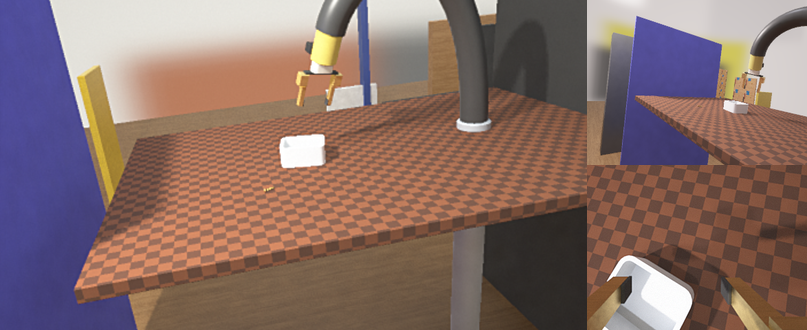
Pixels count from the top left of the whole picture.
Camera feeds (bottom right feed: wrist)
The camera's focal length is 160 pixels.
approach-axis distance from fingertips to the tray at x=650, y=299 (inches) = 5
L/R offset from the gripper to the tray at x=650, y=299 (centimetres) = left 4
